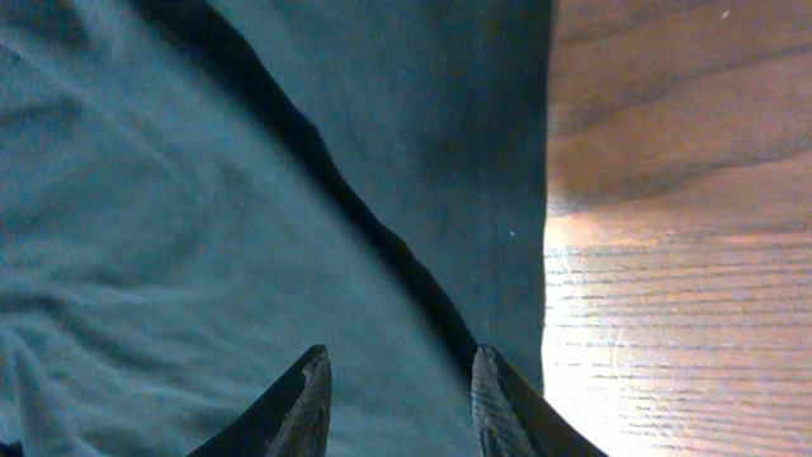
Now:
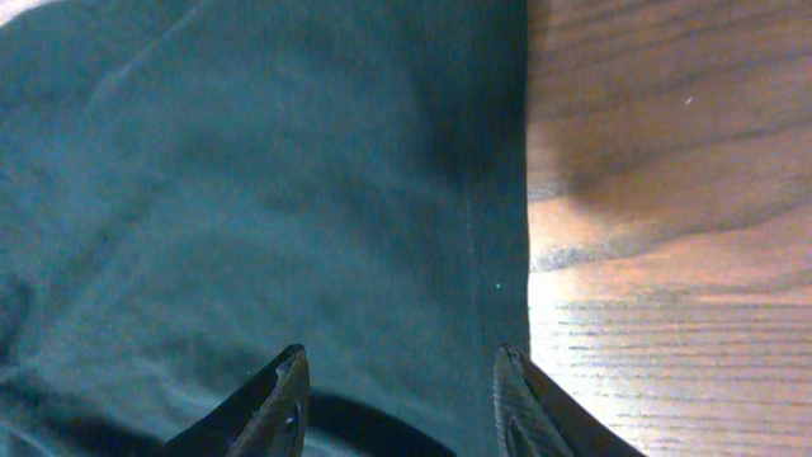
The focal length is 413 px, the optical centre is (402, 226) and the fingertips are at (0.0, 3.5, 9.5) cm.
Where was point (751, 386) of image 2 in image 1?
[779, 332]
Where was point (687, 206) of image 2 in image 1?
[716, 138]
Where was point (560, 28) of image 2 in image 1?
out of view
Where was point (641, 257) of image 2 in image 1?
[664, 196]
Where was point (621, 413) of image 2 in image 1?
[636, 364]
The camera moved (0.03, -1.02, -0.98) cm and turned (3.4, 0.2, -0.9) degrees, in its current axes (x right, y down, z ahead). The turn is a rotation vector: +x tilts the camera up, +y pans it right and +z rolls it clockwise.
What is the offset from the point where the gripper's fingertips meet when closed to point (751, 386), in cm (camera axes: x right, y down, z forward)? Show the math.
Same point in image 1: (779, 332)
Lens distortion: small
Corrected for the turn = (779, 332) rotated by (-3.4, -0.2, 0.9) degrees = (781, 364)
Shift in x = 781 - 751 = 30 px
Pixels from centre = 781 - 402 = 379 px
Depth = (focal length * move right - pixels from centre * move ahead) / shift = (413 * 0.03 - 379 * (-0.98)) / 30 = (12.39 - (-371.42)) / 30 = 383.81 / 30 = 12.8 cm
Right of the camera ~ 11.0 cm
Down from the camera ~ 5.0 cm
Offset = (right, down, depth) - fingertips = (11.0, 5.0, 12.8) - (0.0, 3.5, 9.5) = (11.0, 1.5, 3.3) cm
Between the fingers? no
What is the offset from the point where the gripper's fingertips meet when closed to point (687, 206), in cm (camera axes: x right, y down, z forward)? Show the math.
Same point in image 1: (716, 138)
Lens distortion: small
Corrected for the turn = (716, 138) rotated by (-3.4, -0.2, 0.9) degrees = (712, 168)
Shift in y = 168 - 206 = -38 px
Pixels from centre = 168 - 226 = -58 px
Depth = (focal length * move down - pixels from centre * move ahead) / shift = (413 * (-1.02) - (-58) * (-0.98)) / (-38) = (-421.26 - 56.84) / (-38) = -478.1 / (-38) = 12.6 cm
Right of the camera = (x - centre x) * depth / focal length = (687 - 402) * 12.6 / 413 = 8.7 cm
Down from the camera = (y - centre y) * depth / focal length = (206 - 226) * 12.6 / 413 = -0.6 cm
Offset = (right, down, depth) - fingertips = (8.7, -0.6, 12.6) - (0.0, 3.5, 9.5) = (8.7, -4.1, 3.1) cm
Between the fingers? no
